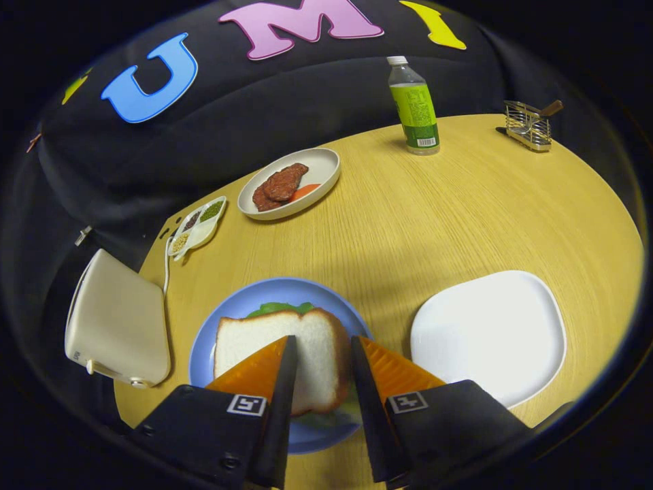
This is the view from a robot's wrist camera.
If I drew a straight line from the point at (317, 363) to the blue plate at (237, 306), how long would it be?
0.132 metres
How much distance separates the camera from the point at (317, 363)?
0.133 metres
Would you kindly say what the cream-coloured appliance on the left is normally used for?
Toasting bread
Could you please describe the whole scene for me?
A gripper with orange fingers reaches over a light wooden table towards white bread and green leaves on a plate. Around it are a cream toaster, a dish of browned meat, a small divided dish, a bottle with a green label, a small wire basket and an empty white plate. Large colourful letters hang on a dark cloth behind the table.
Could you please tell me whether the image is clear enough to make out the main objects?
Yes, the main objects are clear enough to make out, although the edges of the view are dark and curved.
